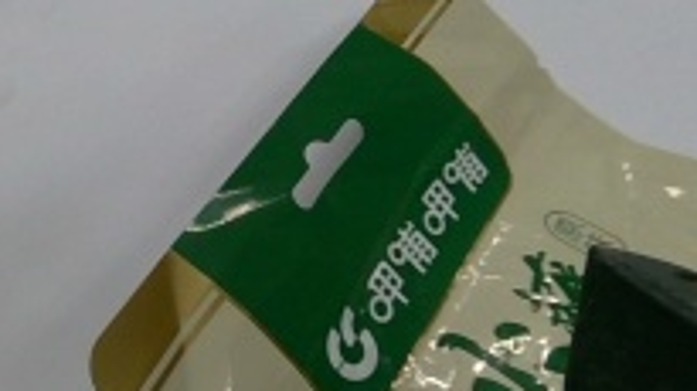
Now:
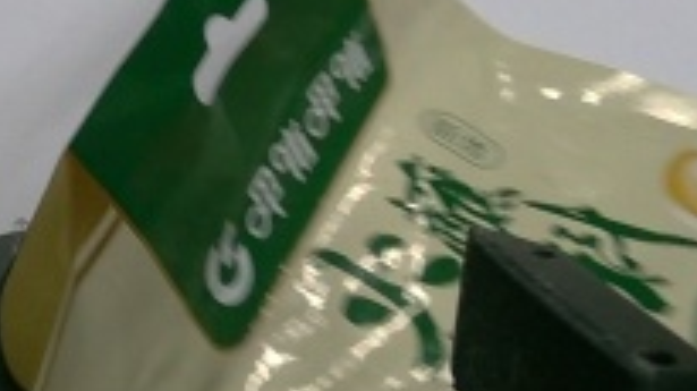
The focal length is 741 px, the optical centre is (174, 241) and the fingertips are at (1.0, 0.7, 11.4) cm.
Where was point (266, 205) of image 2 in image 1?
[388, 294]
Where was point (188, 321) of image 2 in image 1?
out of view
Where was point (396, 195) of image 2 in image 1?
[521, 287]
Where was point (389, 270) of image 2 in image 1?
[513, 355]
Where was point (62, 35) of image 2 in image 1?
[207, 129]
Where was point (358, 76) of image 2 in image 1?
[474, 180]
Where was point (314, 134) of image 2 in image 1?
[432, 232]
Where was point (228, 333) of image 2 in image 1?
out of view
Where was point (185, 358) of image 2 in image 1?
out of view
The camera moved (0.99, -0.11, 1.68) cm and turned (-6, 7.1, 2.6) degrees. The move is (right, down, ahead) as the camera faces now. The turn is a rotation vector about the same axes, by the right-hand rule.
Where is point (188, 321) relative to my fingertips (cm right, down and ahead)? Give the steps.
Same point in image 1: out of view, so can't triangulate
Depth ≈ 11.9 cm
Right of the camera = (x - centre x) · depth / focal length = (188 - 174) · 11.9 / 741 = 0.2 cm
Down from the camera = (y - centre y) · depth / focal length = (321 - 241) · 11.9 / 741 = 1.3 cm
From the fingertips = (right, down, depth) - fingertips = (0.2, 1.3, 11.9) - (1.0, 0.7, 11.4) = (-0.8, 0.6, 0.5) cm
Between the fingers? yes
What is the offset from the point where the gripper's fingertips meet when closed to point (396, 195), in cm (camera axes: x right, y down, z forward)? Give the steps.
Same point in image 1: (521, 287)
Lens distortion: small, but the parallax is too slight for a reliable depth
Depth ≈ 14.7 cm
Right of the camera = (x - centre x) · depth / focal length = (396 - 174) · 14.7 / 741 = 4.4 cm
Down from the camera = (y - centre y) · depth / focal length = (195 - 241) · 14.7 / 741 = -0.9 cm
From the fingertips = (right, down, depth) - fingertips = (4.4, -0.9, 14.7) - (1.0, 0.7, 11.4) = (3.4, -1.6, 3.3) cm
Between the fingers? no
